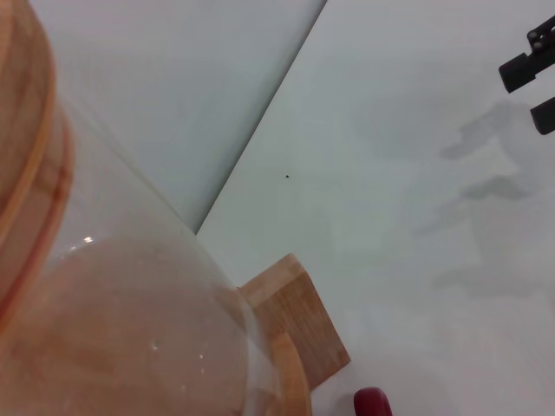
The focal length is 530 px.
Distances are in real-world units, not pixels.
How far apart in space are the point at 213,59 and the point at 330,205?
0.154 meters

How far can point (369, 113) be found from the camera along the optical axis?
466 mm

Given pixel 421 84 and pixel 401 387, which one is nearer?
pixel 401 387

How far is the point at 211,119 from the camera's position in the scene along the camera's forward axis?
1.467 feet

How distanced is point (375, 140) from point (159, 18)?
0.197 meters

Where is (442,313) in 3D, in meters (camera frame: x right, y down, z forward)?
(0.114, 0.068, 0.354)

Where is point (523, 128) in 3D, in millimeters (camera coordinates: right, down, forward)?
(196, -65, 414)

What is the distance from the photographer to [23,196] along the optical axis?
9.6cm

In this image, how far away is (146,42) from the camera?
1.210 ft

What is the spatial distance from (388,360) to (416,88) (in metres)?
0.243

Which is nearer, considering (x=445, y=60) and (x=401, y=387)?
(x=401, y=387)

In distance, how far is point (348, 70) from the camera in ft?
1.649

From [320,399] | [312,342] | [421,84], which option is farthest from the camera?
[421,84]

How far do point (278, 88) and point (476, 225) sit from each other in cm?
23.4

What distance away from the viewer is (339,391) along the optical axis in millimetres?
346

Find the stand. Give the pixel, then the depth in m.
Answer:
[300, 325], 0.278 m

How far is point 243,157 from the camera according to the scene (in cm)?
48.1

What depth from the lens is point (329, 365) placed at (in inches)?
13.25
